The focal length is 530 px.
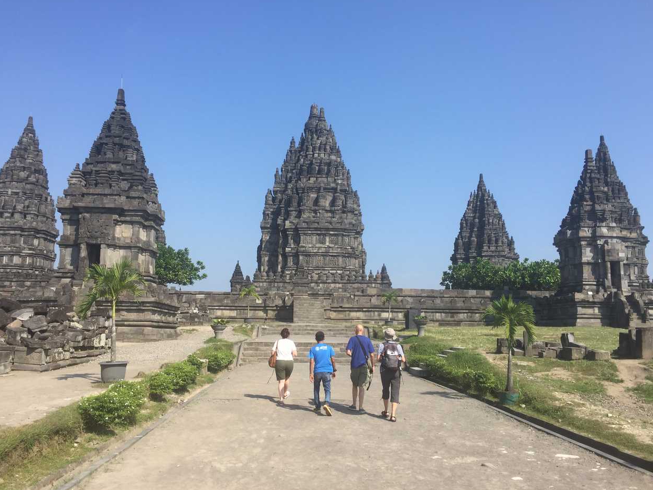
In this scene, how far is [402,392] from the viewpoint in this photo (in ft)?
42.2

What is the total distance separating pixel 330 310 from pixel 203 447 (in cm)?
2734

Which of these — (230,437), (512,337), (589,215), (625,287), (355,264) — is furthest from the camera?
(355,264)

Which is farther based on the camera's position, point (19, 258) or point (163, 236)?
point (163, 236)

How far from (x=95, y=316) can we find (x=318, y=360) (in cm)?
1568

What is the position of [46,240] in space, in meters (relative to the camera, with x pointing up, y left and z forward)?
(0.45, 28.45, 54.27)

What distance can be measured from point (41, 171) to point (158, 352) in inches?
1756

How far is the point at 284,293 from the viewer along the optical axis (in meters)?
37.7

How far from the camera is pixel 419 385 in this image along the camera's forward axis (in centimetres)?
1412

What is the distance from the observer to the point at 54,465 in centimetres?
636

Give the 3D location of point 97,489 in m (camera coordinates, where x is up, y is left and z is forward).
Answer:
(-2.67, 2.50, 5.82)

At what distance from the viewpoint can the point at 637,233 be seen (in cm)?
5077

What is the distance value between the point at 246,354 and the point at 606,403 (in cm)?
1239

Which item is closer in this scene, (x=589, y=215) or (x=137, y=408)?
(x=137, y=408)

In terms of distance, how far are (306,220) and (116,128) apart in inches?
1089

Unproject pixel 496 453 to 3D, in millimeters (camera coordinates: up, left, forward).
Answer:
(-2948, -2403, 7538)

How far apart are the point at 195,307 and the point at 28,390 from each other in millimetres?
23967

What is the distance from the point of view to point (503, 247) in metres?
76.9

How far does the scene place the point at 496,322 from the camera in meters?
12.7

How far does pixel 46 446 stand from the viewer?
6708mm

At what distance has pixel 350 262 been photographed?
6081 cm

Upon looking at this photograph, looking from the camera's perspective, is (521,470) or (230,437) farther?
(230,437)

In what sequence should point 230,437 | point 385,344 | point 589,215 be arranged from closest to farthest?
point 230,437
point 385,344
point 589,215
